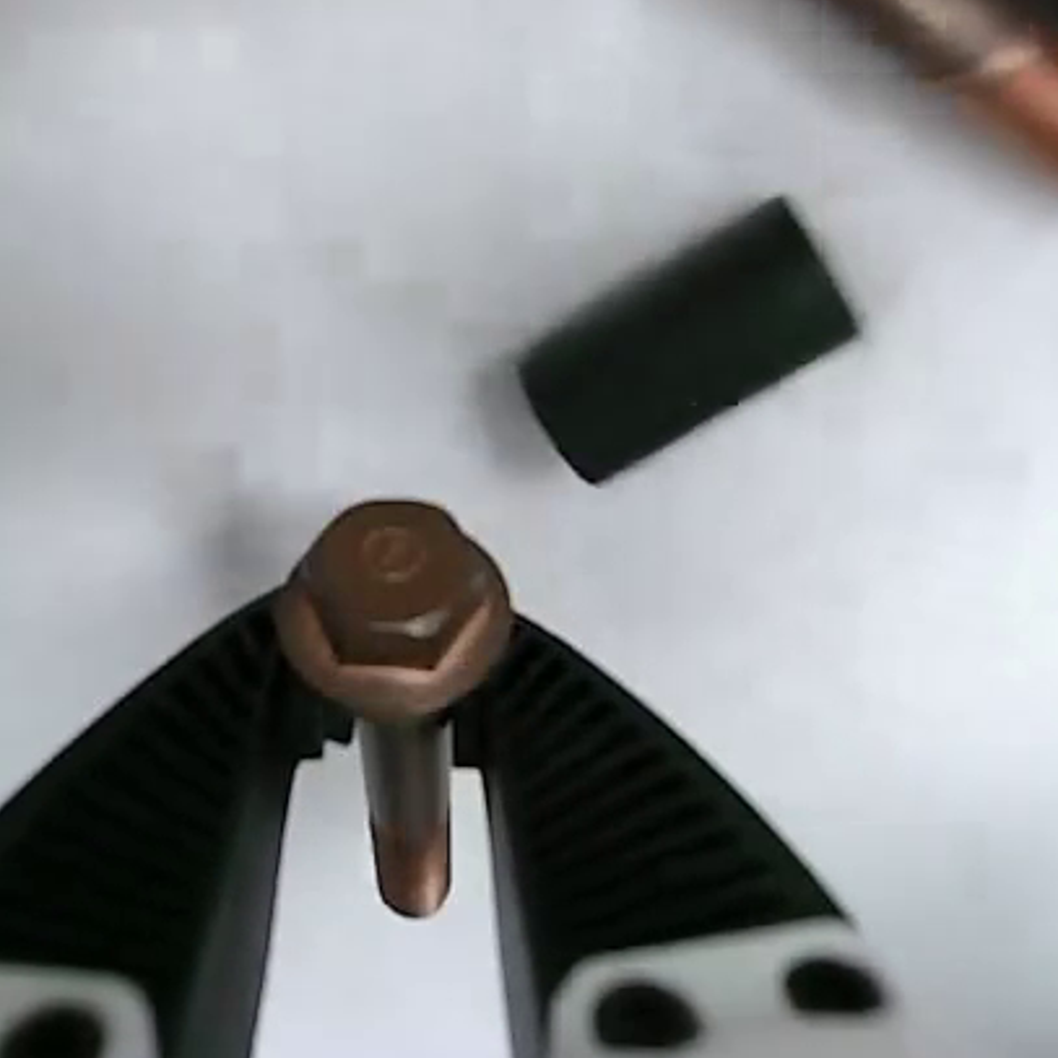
Input: How big is the loose black sleeve along its longest side? Use millimeters.
Output: 35
Input: camera to the copper bolt distance pls
Use millimeters.
Output: 100
Input: The loose black sleeve is how far from the camera? Use millimeters.
Output: 126
